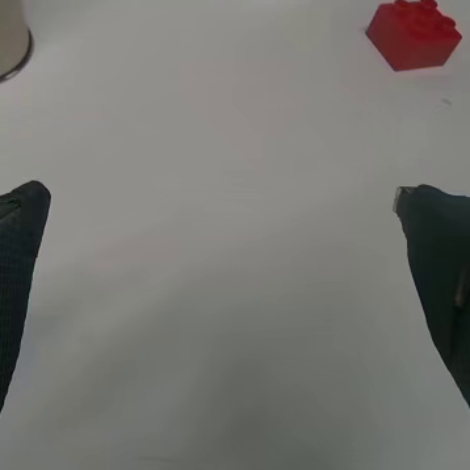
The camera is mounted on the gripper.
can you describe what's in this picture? a mostly empty white surface is seen from above, with two dark gripper fingers coming in from the left and right edges. there's a red toy brick with studs near the top right corner. part of a pale, rounded object with a dark rim at its base shows in the top left.
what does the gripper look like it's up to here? probably getting ready to pick something up
For a two-finger grasp, how wide is the small red block located at [415, 34]? about 4.3 cm
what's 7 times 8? 56
